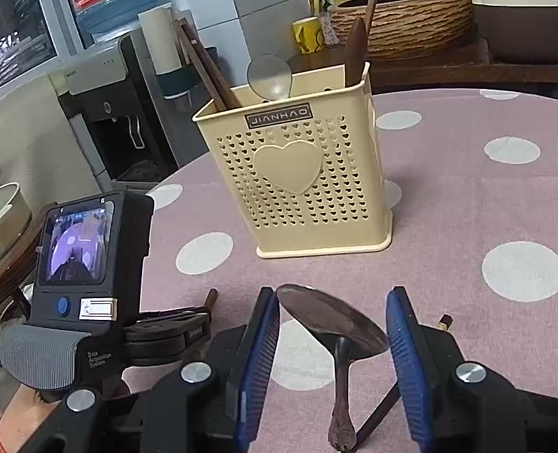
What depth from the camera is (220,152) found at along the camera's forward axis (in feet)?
1.075

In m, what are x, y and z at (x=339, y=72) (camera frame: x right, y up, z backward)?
(0.051, 0.134, -0.321)

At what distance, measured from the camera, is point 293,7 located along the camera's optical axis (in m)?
1.147

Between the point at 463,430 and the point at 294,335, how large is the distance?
0.812 feet

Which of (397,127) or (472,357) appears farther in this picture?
(397,127)

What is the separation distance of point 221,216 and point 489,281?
322 mm

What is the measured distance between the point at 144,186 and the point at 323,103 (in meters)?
0.953

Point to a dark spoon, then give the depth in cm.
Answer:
(333, 317), 13.0 cm

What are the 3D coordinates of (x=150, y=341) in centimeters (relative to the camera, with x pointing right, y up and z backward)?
(-7.1, -6.3, -20.1)

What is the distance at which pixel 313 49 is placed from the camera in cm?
114.5

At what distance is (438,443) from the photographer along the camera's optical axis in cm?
6.3

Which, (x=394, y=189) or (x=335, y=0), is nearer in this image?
(x=394, y=189)

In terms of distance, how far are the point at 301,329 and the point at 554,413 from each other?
0.834 ft

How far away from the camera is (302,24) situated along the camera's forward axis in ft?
3.629

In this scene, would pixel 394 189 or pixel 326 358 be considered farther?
pixel 394 189

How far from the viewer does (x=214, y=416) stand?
73 millimetres

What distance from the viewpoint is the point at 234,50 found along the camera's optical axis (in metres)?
1.025

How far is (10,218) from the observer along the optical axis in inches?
24.61
